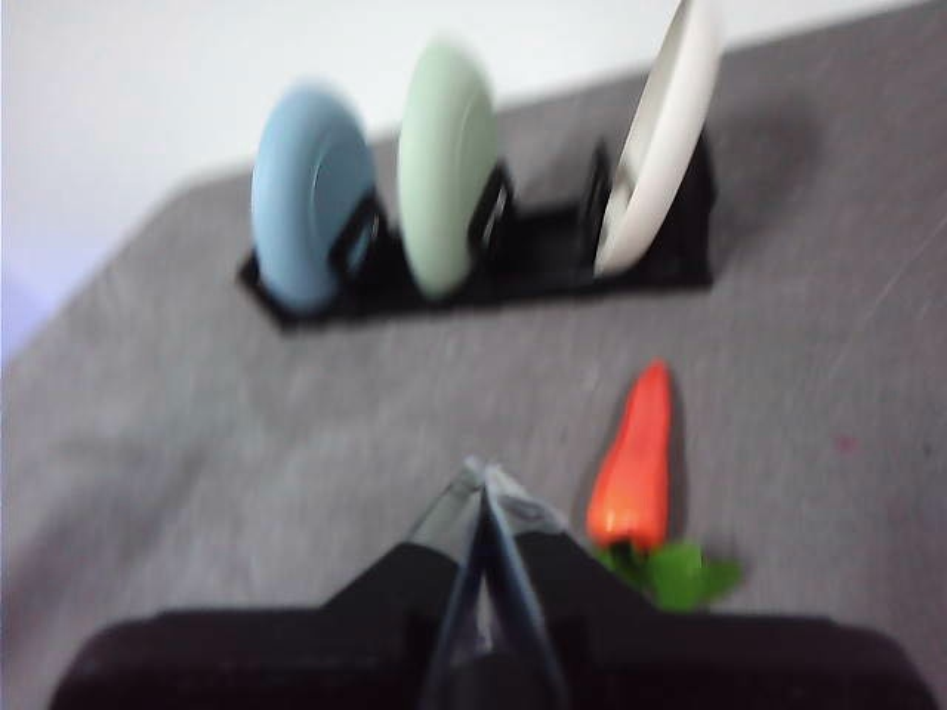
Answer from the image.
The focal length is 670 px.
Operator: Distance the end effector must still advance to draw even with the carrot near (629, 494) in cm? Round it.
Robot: Around 18 centimeters.
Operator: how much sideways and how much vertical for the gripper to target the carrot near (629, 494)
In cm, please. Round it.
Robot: Right by 8 centimeters; down by 12 centimeters.
